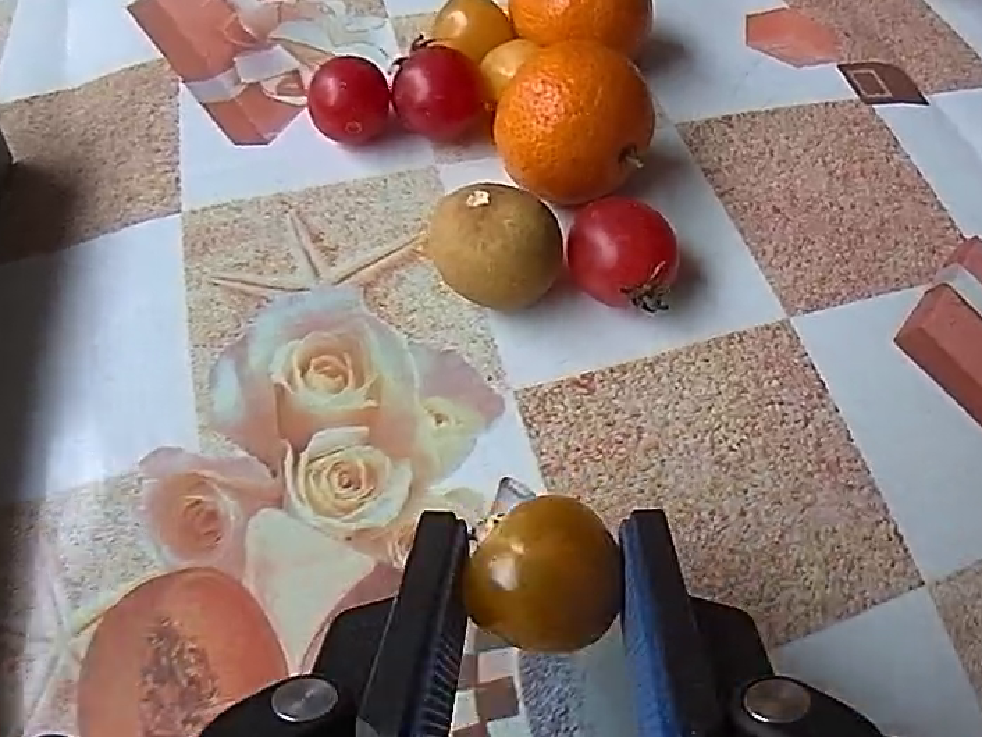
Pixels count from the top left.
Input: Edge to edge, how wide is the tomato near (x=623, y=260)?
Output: 2.3 cm
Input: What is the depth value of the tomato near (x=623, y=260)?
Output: 17.2 cm
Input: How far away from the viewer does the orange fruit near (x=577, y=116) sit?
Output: 17.7 cm
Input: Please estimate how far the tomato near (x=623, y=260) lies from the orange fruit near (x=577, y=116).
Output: 3.2 cm
